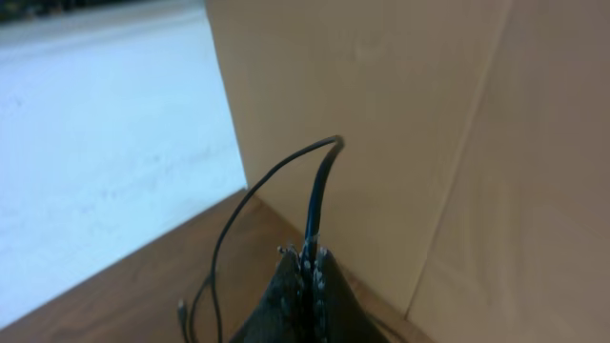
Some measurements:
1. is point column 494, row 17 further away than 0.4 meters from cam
nope
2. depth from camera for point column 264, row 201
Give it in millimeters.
658 millimeters
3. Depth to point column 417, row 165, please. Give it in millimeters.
306 millimeters
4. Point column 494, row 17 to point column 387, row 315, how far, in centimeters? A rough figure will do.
41 centimeters
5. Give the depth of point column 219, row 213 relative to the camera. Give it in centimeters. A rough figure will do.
64 centimeters
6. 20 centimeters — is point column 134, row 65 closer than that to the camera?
nope
